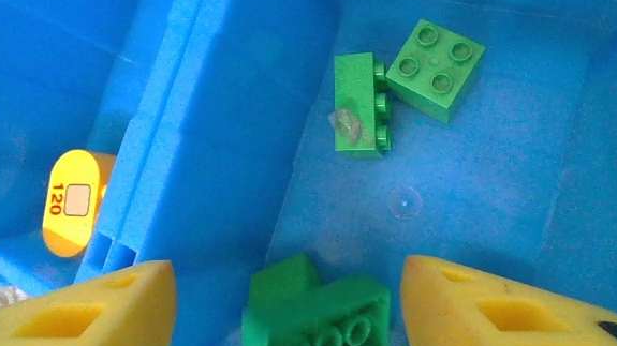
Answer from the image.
If you slide a sheet of paper down over the printed photo from its top edge, which of the green lego at (431, 69) or the green brick at (324, 331) gets hidden first? The green lego
Measured horizontally, which is nearer the right border of the photo: the green brick at (324, 331) or the green lego at (431, 69)? The green lego
To slide the green brick at (324, 331) toward the green lego at (431, 69), which way do I push it, right or left, from the camera's view? Right
